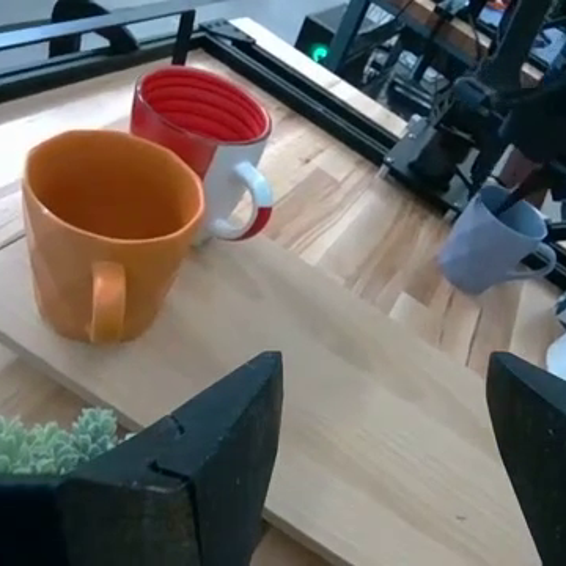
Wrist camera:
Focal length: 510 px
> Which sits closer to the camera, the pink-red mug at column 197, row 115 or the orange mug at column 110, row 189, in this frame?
orange mug
